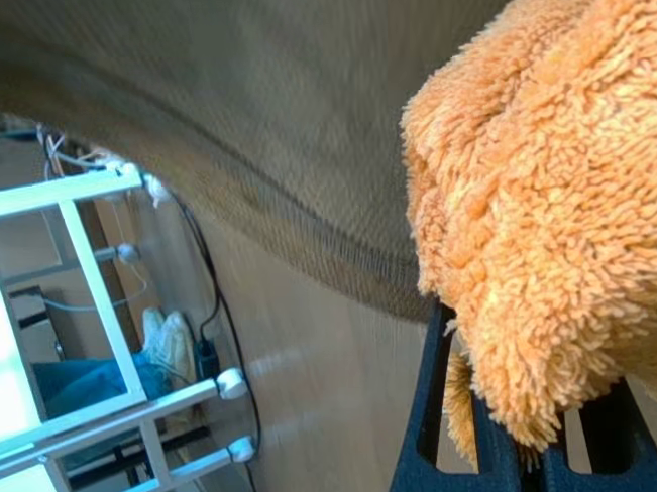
- point (187,342) camera distance: 1439 millimetres
- deeper object, point (318,319) vs point (208,283): Point (208,283)
- range point (208,283) to point (404,357): 682 millimetres
